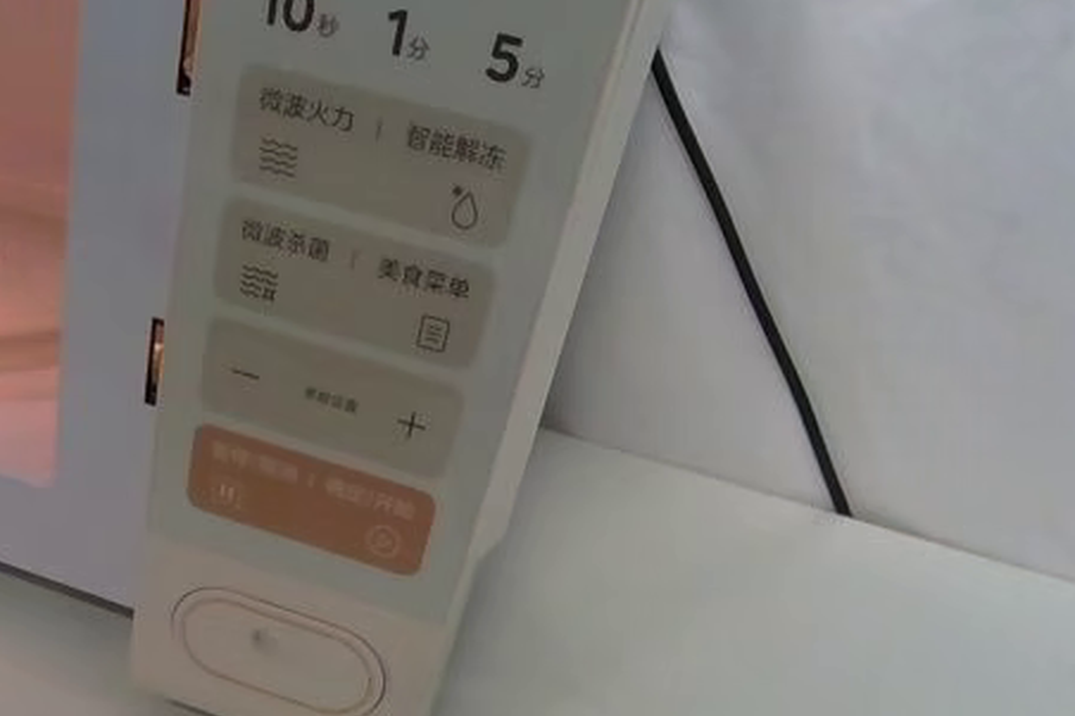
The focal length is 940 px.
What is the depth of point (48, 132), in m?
0.533
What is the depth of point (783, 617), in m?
0.389
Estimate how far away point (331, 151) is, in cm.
18.5
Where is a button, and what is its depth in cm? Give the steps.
Position in the image: (258, 645)
Opposite edges: (174, 618), (381, 687)
Size in the image = sqrt((381 - 174)^2 + (687 - 618)^2) = 218 px
Physical size ≈ 5.7 cm
Distance from the camera = focal length * physical size / size in the image = 940 * 5.7 / 218 = 24.6 cm
